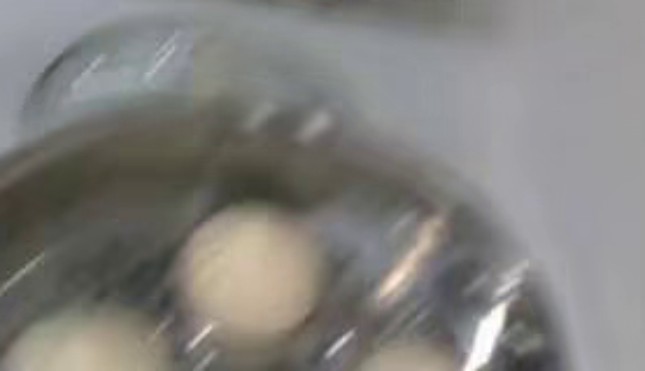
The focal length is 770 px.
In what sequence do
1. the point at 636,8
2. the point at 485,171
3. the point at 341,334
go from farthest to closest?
the point at 485,171 → the point at 636,8 → the point at 341,334

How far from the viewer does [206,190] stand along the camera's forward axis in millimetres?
475

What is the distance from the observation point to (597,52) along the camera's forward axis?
69.6 centimetres

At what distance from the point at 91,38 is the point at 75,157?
16.66 inches

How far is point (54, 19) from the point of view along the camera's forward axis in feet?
2.722

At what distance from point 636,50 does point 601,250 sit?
17.5 centimetres

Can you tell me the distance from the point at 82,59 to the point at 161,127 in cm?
39.2

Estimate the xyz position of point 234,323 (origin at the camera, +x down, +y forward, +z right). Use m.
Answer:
(0.072, 0.416, -0.045)

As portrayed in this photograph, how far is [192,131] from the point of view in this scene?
1.469ft

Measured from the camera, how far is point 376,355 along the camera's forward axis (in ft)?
1.353

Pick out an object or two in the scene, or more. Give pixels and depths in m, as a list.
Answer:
- baozi [252, 269]: 0.415 m

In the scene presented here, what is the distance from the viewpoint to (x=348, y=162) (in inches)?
18.11

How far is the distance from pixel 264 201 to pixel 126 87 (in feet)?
1.124

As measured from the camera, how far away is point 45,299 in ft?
1.430

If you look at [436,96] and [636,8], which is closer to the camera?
[636,8]

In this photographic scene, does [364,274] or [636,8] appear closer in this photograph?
[364,274]

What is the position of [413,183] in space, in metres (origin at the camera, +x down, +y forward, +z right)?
(-0.001, 0.451, 0.053)

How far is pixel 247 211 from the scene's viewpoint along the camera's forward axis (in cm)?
44.2
